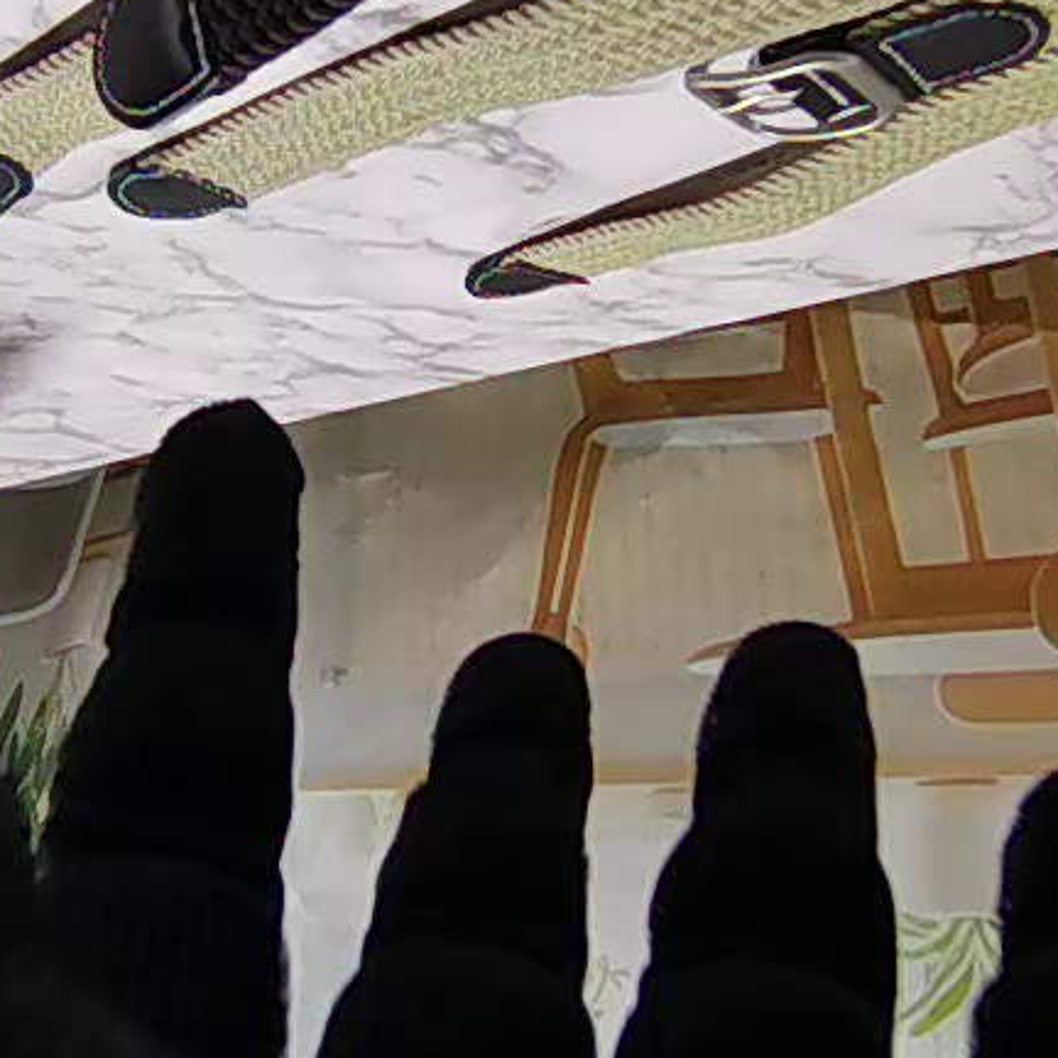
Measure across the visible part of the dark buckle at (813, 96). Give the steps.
Real span ~ 4.5 cm
Edges: (710, 110), (895, 85)
Span in pixels = sqrt((895 - 710)**2 + (110 - 85)**2) = 187 px
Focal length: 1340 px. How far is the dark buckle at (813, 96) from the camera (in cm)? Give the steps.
Distance from the camera = focal length * real span / span in pixels = 1340 * 4.5 / 187 = 32.2 cm
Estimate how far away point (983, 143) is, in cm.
36.4
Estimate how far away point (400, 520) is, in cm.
75.9
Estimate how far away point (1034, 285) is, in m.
0.62
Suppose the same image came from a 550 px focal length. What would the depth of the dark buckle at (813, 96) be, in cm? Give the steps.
Distance from the camera = focal length * real span / span in pixels = 550 * 4.5 / 187 = 13.2 cm
